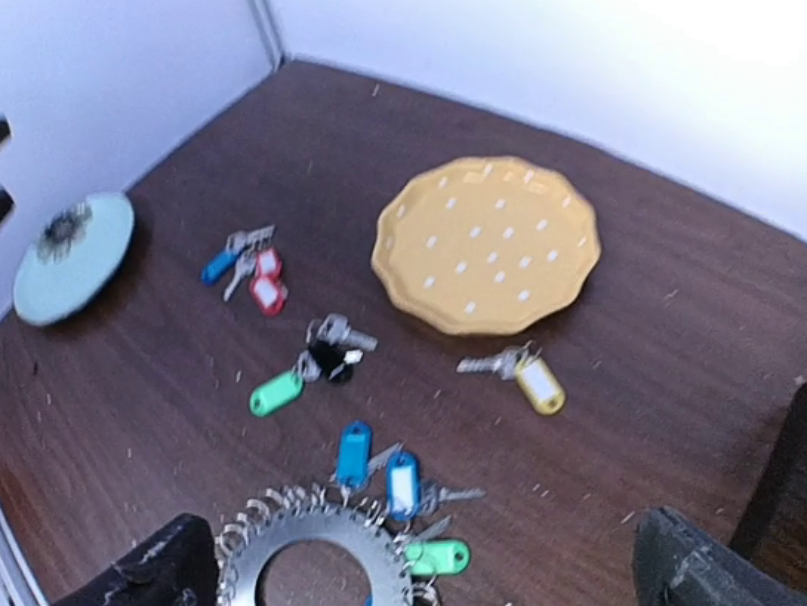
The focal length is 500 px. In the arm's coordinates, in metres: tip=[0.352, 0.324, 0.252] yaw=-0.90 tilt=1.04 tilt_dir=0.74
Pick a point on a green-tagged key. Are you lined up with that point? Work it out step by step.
Green-tagged key: at (441, 556)
Going straight down, the gripper lands at: (470, 581)
Gap right in the image ≈ -0.019 m
Gap up in the image ≈ 0.019 m
Image right, in the arm's axes = (cos(yaw), sin(yaw)) = (cos(-0.90), sin(-0.90)) = (0.622, -0.783)
Image up, in the arm's axes = (-sin(yaw), cos(yaw)) = (0.783, 0.622)
Move = gap right × image right + gap up × image up = -0.019 × (0.622, -0.783) + 0.019 × (0.783, 0.622) = (0.003, 0.027) m
Goal = tip + move = (0.352, 0.324) + (0.003, 0.027) = (0.355, 0.351) m
Distance to move = √(0.003² + 0.027²) = 0.027 m
Lined up (within 0.02 m)? 0.027 ≥ 0.02, so no
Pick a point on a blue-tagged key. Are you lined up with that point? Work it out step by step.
Blue-tagged key: at (402, 467)
Going straight down, the gripper lands at: (470, 581)
Gap right in the image ≈ -0.045 m
Gap up in the image ≈ 0.084 m
Image right, in the arm's axes = (cos(yaw), sin(yaw)) = (cos(-0.90), sin(-0.90)) = (0.622, -0.783)
Image up, in the arm's axes = (-sin(yaw), cos(yaw)) = (0.783, 0.622)
Move = gap right × image right + gap up × image up = -0.045 × (0.622, -0.783) + 0.084 × (0.783, 0.622) = (0.038, 0.087) m
Goal = tip + move = (0.352, 0.324) + (0.038, 0.087) = (0.390, 0.411) m
Distance to move = √(0.038² + 0.087²) = 0.095 m
Lined up (within 0.02 m)? 0.095 ≥ 0.02, so no
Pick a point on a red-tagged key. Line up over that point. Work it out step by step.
Red-tagged key: at (270, 294)
Going straight down, the gripper lands at: (470, 581)
Gap right in the image ≈ -0.169 m
Gap up in the image ≈ 0.247 m
Image right, in the arm's axes = (cos(yaw), sin(yaw)) = (cos(-0.90), sin(-0.90)) = (0.622, -0.783)
Image up, in the arm's axes = (-sin(yaw), cos(yaw)) = (0.783, 0.622)
Move = gap right × image right + gap up × image up = -0.169 × (0.622, -0.783) + 0.247 × (0.783, 0.622) = (0.088, 0.286) m
Goal = tip + move = (0.352, 0.324) + (0.088, 0.286) = (0.440, 0.610) m
Distance to move = √(0.088² + 0.286²) = 0.299 m
Lined up already (within 0.02 m)? 0.299 ≥ 0.02, so no
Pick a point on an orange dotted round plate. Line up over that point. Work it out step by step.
Orange dotted round plate: at (487, 245)
Going straight down, the gripper lands at: (470, 581)
Gap right in the image ≈ 0.031 m
Gap up in the image ≈ 0.274 m
Image right, in the arm's axes = (cos(yaw), sin(yaw)) = (cos(-0.90), sin(-0.90)) = (0.622, -0.783)
Image up, in the arm's axes = (-sin(yaw), cos(yaw)) = (0.783, 0.622)
Move = gap right × image right + gap up × image up = 0.031 × (0.622, -0.783) + 0.274 × (0.783, 0.622) = (0.234, 0.146) m
Goal = tip + move = (0.352, 0.324) + (0.234, 0.146) = (0.586, 0.470) m
Distance to move = √(0.234² + 0.146²) = 0.276 m
Lined up already (within 0.02 m)? 0.276 ≥ 0.02, so no
